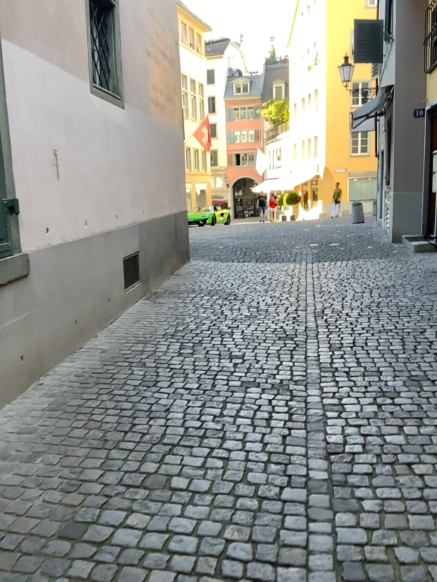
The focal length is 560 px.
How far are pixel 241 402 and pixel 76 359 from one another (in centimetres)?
145

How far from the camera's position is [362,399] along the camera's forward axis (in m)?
3.38

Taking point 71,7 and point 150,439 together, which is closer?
point 150,439

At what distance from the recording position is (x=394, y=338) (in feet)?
15.1

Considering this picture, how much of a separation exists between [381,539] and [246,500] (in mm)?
558

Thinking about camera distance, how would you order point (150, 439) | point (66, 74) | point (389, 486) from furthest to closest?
1. point (66, 74)
2. point (150, 439)
3. point (389, 486)

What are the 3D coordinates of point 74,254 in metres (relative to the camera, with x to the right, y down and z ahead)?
(-1.17, -0.30, 4.58)

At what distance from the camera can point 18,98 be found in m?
3.60

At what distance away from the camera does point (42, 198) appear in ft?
13.0

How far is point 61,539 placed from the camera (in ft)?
6.82

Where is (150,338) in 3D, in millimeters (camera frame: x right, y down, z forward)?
(-568, 403, 4753)

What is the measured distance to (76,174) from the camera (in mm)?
4687

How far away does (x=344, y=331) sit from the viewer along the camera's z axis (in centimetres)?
493

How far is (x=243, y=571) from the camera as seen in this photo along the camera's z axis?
191 centimetres

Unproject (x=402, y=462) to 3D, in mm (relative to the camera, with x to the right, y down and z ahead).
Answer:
(842, 788, 2590)

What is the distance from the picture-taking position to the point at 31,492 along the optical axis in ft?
7.86

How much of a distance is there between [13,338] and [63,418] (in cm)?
65

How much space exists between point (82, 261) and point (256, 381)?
192cm

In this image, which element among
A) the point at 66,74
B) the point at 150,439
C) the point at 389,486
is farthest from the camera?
the point at 66,74

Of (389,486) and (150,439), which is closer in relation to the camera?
(389,486)

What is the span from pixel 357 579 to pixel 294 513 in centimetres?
42

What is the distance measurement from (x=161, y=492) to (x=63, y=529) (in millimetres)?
435

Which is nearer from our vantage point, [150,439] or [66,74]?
[150,439]
